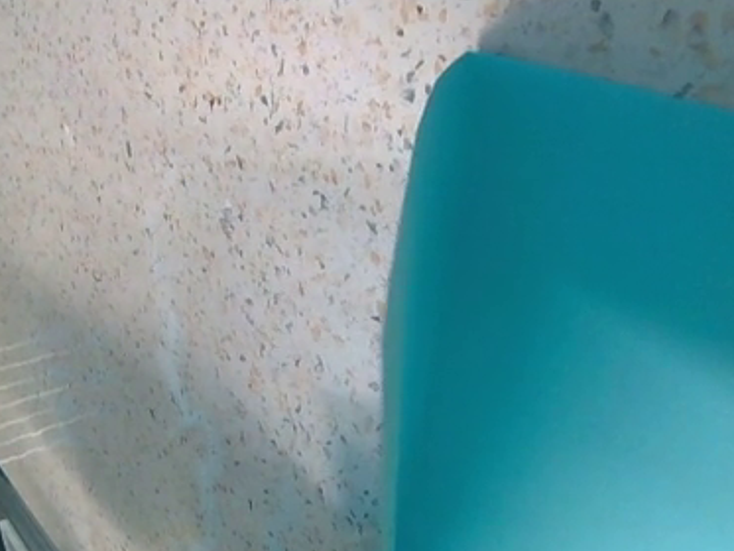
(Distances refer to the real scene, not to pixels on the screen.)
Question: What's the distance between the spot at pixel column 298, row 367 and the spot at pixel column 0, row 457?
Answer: 507 millimetres

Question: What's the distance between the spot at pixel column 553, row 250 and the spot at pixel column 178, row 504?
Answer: 224 millimetres

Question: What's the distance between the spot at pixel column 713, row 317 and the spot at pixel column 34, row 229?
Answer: 335 millimetres

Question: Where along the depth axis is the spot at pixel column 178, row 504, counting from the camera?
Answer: 300 millimetres

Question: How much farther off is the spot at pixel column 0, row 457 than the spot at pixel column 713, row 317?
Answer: 495 millimetres

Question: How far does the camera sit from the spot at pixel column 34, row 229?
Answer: 368 millimetres

